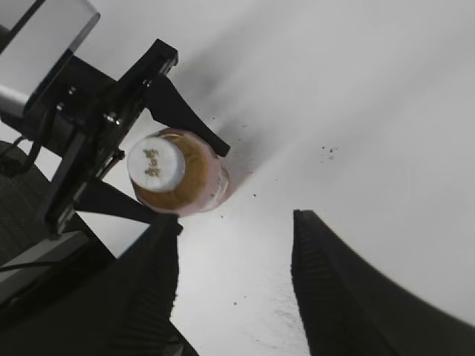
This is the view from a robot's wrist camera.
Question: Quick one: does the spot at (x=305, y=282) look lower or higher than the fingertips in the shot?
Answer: In the shot, the spot at (x=305, y=282) appears lower than the fingertips.

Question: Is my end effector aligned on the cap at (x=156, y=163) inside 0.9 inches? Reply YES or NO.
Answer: NO.

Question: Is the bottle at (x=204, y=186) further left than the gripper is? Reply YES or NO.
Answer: YES.

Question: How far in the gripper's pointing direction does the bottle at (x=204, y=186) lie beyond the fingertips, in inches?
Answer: The bottle at (x=204, y=186) is 4.1 inches ahead.

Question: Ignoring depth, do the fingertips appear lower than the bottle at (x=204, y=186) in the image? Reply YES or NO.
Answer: YES.

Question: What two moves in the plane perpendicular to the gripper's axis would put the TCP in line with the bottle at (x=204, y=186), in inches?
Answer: The gripper should go 0.7 inches left and 1.3 inches down.

